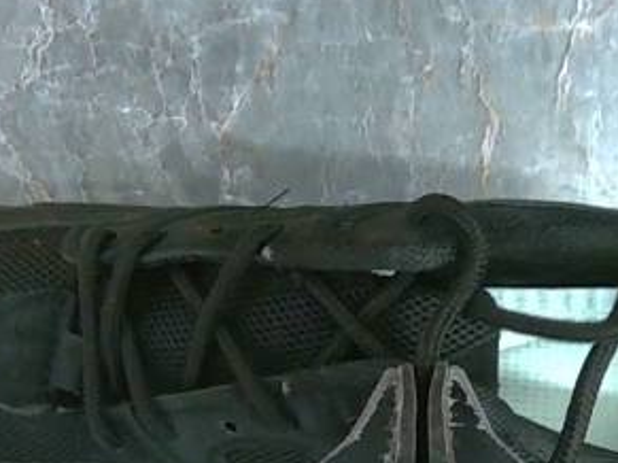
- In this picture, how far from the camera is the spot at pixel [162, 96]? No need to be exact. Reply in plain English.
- It's roughly 29 centimetres from the lens.
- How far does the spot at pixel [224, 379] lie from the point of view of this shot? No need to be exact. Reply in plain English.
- About 18 centimetres from the camera.
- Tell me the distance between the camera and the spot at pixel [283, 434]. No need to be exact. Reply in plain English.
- Maybe 17 centimetres.
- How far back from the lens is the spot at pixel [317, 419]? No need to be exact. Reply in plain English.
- Looks like 17 centimetres.
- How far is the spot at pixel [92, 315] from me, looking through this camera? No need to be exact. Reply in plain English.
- It's about 20 centimetres away.
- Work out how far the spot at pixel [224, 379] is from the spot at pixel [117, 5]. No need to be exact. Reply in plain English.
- About 16 centimetres.
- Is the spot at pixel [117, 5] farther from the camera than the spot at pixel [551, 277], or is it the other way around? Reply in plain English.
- I'd go with the spot at pixel [117, 5].
